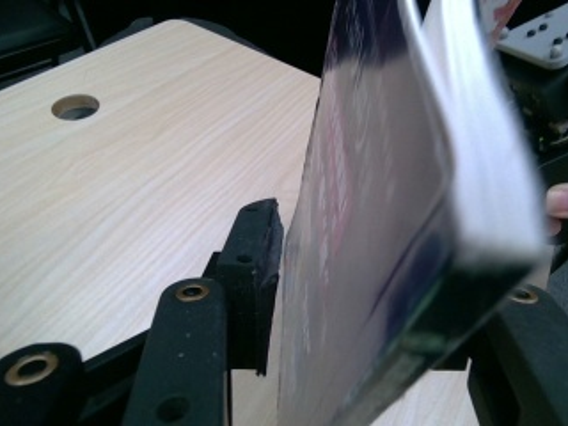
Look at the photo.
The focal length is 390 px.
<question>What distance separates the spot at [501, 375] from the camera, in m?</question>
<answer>About 0.062m.</answer>
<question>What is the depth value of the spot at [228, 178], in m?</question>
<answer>Its depth is about 0.393m.</answer>
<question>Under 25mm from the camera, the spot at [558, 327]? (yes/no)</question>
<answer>no</answer>
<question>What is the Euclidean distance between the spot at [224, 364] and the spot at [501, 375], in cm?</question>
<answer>Roughly 4.5cm in a straight line.</answer>
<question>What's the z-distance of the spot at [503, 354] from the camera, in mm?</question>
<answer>60mm or so.</answer>
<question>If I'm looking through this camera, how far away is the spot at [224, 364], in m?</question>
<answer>Around 0.057m.</answer>
